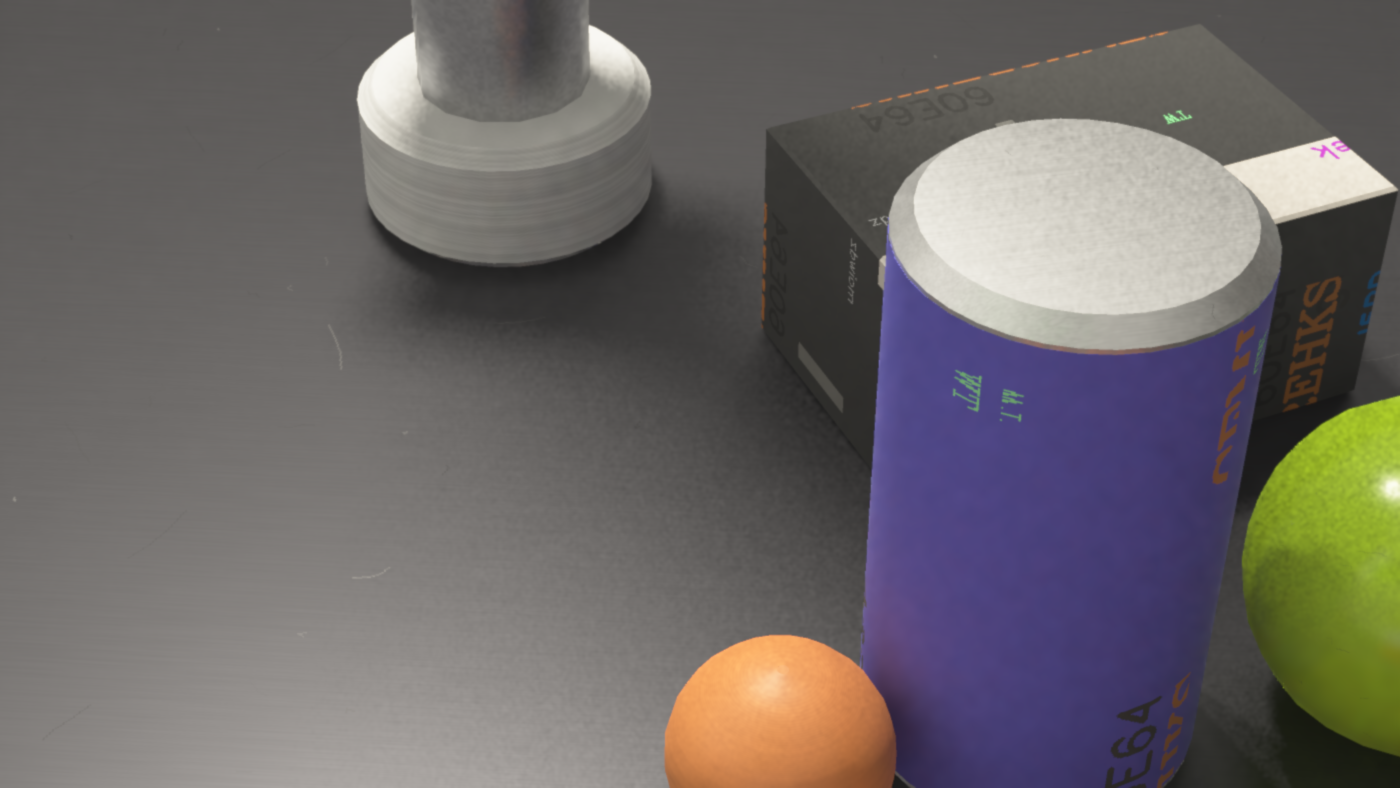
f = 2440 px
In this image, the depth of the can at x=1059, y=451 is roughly 0.40 m.
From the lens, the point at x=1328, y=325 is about 0.55 m away.
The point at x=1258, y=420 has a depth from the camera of 0.56 m.
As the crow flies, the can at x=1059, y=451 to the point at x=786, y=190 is 0.16 m.
